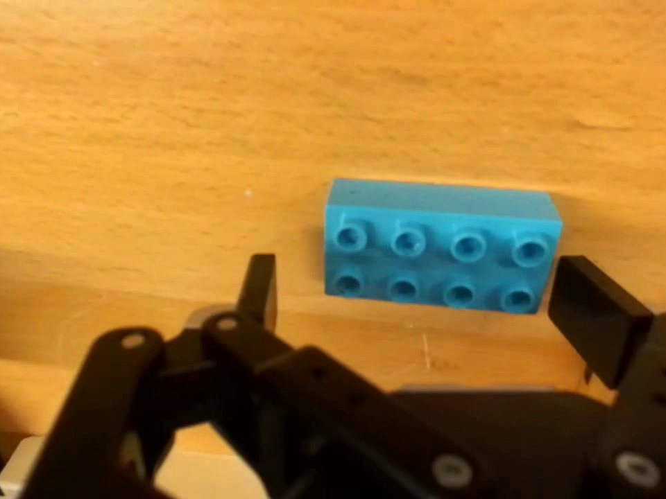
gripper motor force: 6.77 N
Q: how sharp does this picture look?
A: it's a bit soft overall, and the gripper parts close to the camera are blurry.
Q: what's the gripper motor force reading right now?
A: the gripper motor force is 6.77 N.
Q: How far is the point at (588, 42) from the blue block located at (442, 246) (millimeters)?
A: 68 millimeters
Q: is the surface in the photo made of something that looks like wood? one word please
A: yes
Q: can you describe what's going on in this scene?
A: a blue toy brick with eight round studs is lying on a light wooden surface. the black fingers of a gripper reach in from the bottom, with one on either side of the brick. there's also a pale object partly visible in the bottom left corner.
